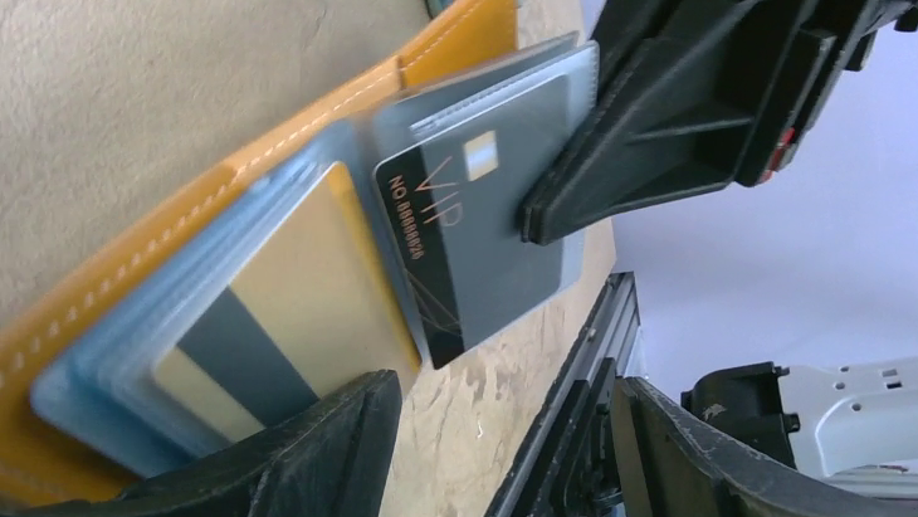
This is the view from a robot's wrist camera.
The orange-yellow card at pixel [303, 278] sideways from the fingers: how far in mm? Left: 39 mm
In the direction the fingers point, how far is the dark grey VIP card at pixel [493, 242] ahead of the jaws in mm? Roughly 29 mm
Tell me the distance from the camera to the orange-yellow card at pixel [303, 278]. I need it in mm. Roughly 111 mm
Sideways adjustment for the dark grey VIP card at pixel [493, 242] in mm? Left: 3 mm
